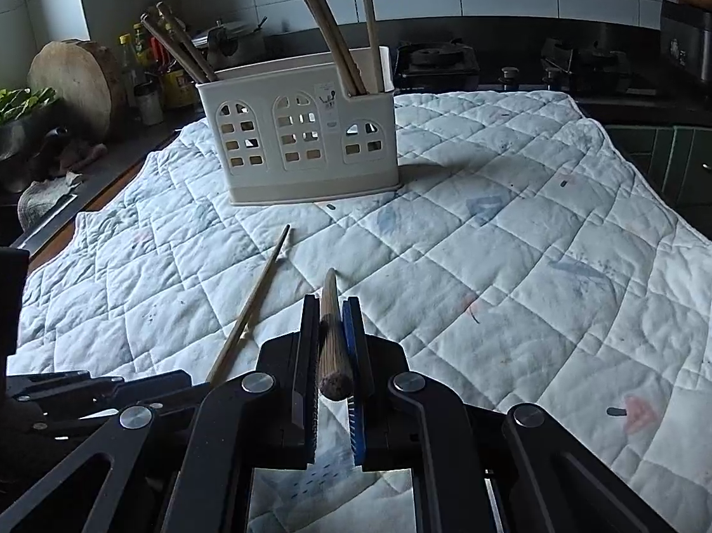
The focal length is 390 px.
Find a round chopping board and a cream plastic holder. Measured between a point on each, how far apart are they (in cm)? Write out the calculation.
Round chopping board: at (81, 71), depth: about 73.2 cm
Cream plastic holder: at (293, 137), depth: about 38.0 cm
Difference in the image plane: about 58.3 cm
Depth difference = 73.2 - 38.0 = 35.2 cm
Total distance = sqrt(difference in the image plane^2 + depth difference^2) = sqrt(58.3^2 + 35.2^2) = 68.1 cm
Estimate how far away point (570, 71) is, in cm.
76.5
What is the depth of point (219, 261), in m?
0.346
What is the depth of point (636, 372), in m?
0.170
